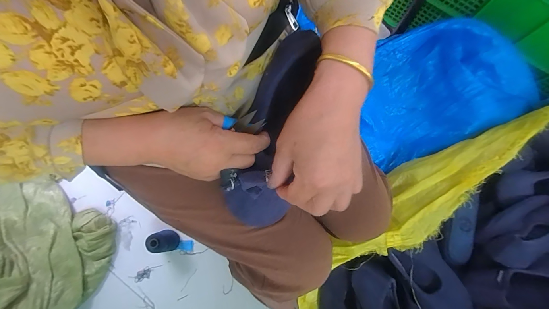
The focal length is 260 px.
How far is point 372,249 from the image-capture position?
48.7cm

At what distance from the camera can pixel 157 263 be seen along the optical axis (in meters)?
0.766

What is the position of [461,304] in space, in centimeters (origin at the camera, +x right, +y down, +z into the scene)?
(38.5, 30.8, 52.8)

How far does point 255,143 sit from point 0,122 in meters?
0.200

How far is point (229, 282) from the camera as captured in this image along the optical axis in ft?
2.508

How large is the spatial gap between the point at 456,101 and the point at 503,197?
0.880ft

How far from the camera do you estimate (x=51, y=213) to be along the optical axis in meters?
0.761

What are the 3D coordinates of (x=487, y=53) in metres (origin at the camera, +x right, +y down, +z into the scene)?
(0.525, -0.249, 0.636)

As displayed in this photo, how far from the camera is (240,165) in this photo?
0.295m

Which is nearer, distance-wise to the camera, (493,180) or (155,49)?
(155,49)

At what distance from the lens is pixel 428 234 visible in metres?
0.500

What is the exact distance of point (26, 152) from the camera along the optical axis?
24.5 cm

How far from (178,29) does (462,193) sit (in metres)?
0.604

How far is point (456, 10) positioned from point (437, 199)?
0.655 m

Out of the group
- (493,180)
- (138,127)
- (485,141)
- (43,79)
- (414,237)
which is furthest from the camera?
(493,180)

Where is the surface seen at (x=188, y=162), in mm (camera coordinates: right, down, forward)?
(-90, 9, 269)

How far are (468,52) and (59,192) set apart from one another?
1226 millimetres

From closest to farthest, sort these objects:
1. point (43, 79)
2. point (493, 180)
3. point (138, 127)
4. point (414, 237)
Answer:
point (43, 79)
point (138, 127)
point (414, 237)
point (493, 180)

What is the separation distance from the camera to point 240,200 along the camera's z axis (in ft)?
1.031

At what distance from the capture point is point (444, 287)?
21.19 inches

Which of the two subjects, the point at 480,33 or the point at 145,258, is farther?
the point at 145,258

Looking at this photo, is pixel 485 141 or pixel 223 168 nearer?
pixel 223 168

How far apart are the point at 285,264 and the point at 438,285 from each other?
16.59 inches
